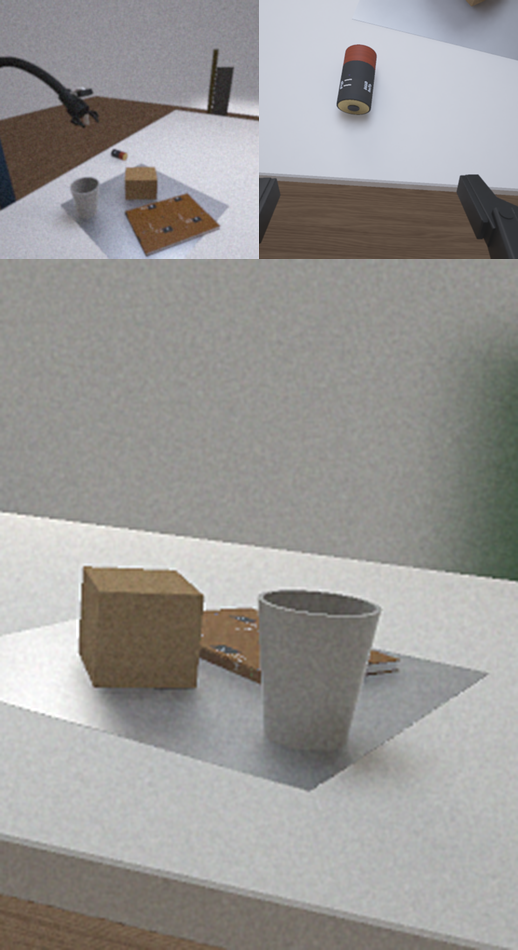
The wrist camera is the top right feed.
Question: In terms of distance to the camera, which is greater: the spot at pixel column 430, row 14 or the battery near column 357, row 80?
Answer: Looks like the spot at pixel column 430, row 14.

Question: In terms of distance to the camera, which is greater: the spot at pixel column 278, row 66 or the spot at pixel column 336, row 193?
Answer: Looks like the spot at pixel column 336, row 193.

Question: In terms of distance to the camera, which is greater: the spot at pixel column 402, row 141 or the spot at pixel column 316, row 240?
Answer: Looks like the spot at pixel column 316, row 240.

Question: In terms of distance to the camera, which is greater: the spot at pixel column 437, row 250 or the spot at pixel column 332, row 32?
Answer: Looks like the spot at pixel column 437, row 250.

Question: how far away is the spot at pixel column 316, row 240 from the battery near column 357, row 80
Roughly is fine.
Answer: Roughly 97 centimeters.

